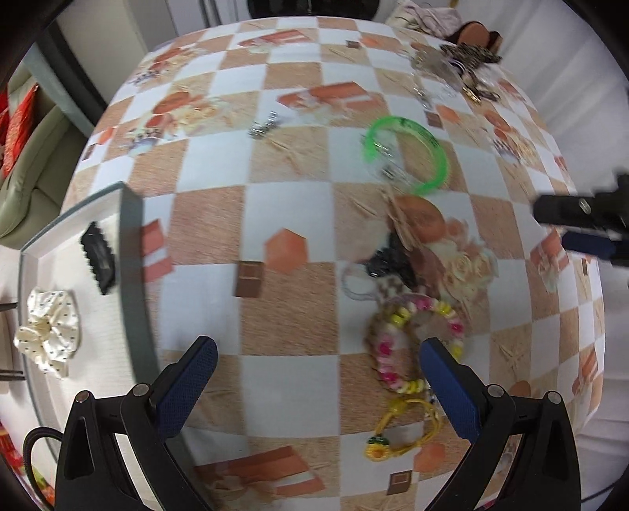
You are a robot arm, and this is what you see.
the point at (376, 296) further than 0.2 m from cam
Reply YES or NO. NO
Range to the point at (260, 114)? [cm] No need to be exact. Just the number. 20
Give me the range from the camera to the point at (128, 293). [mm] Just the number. 132
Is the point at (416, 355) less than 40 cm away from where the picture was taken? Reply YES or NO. YES
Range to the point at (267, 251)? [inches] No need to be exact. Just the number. 7
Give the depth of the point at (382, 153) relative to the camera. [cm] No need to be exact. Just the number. 19
